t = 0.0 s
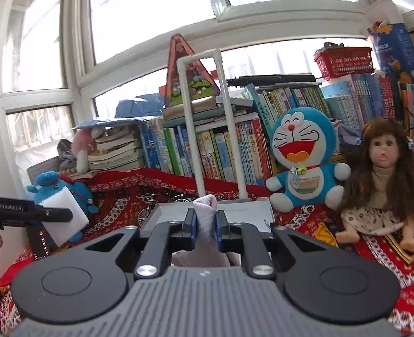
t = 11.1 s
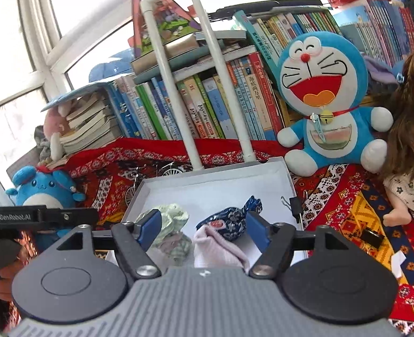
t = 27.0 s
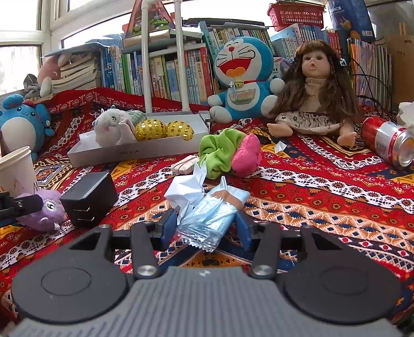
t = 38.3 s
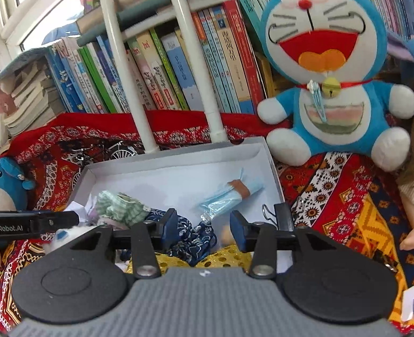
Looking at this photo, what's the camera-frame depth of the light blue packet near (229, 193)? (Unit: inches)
The camera is 8.7 in from the light blue packet near (229, 193).
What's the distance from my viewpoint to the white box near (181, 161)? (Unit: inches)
About 11.2 in from the camera.
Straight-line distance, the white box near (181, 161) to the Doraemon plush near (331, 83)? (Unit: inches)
Best guess: 8.7 in.
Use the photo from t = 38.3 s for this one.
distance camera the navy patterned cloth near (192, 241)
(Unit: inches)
Looks like 7.1 in.
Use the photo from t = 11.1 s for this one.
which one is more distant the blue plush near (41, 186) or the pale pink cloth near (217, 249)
Probably the blue plush.
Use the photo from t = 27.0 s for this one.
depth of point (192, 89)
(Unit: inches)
Approximately 23.5 in.
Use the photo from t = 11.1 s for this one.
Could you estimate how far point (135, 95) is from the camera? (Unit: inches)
15.9 in from the camera.
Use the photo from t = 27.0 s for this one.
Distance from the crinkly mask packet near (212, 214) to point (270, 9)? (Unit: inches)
Around 30.2 in, point to point.
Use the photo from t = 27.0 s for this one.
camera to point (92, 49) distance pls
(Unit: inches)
Roughly 18.8 in.
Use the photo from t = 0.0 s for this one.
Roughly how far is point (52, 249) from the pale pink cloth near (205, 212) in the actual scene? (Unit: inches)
The distance is about 25.3 in.
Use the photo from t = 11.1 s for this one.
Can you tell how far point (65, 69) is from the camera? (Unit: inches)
23.0 in, roughly.
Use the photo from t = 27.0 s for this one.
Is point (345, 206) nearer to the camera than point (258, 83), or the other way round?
It looks like point (345, 206) is nearer.
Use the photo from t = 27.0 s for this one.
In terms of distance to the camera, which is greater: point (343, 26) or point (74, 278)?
Point (343, 26), it's more distant.
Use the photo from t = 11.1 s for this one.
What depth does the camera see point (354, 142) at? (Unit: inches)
It's about 9.8 in away.
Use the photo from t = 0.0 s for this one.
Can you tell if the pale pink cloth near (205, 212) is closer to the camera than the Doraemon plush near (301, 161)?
yes
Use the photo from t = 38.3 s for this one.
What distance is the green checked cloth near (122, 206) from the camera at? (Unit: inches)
I'd say 7.4 in.
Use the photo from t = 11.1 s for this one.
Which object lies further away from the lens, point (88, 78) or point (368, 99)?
The more distant is point (88, 78).
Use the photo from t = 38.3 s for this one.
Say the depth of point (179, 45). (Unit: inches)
Its depth is about 11.6 in.
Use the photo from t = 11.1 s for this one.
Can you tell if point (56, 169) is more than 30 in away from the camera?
no
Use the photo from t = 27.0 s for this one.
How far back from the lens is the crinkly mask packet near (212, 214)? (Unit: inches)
5.1 in, roughly.
